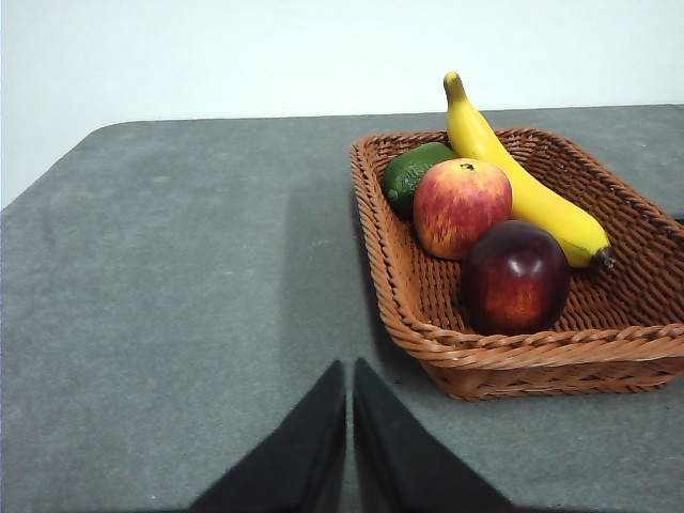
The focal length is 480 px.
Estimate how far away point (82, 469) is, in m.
0.23
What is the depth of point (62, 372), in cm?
28.0
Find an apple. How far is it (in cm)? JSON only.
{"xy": [463, 207], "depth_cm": 32.4}
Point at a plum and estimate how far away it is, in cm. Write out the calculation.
Pixel: (514, 276)
Opposite edges: (461, 277), (570, 277)
Size in pixels = 570 − 461 = 109 px
Physical size ≈ 6.1 cm
Distance = focal length × physical size / size in pixels = 480 × 6.1 / 109 = 26.9 cm
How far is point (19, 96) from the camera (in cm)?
64.9
